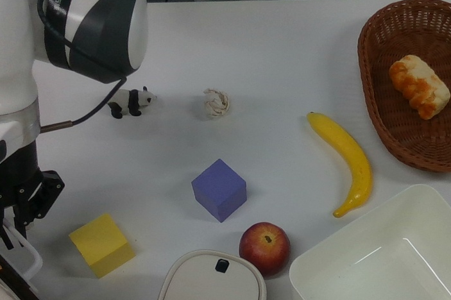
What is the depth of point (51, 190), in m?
0.710
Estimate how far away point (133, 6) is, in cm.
59.1
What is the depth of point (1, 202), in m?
0.667
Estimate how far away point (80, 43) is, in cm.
58.0
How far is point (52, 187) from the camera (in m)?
0.708
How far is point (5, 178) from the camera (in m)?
0.627
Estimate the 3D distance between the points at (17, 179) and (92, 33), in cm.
18.7
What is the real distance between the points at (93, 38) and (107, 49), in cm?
1.7
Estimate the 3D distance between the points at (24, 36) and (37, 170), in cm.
19.2
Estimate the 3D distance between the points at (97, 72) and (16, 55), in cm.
8.6
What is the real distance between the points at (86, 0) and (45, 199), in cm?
26.0
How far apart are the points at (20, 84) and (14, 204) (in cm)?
18.5
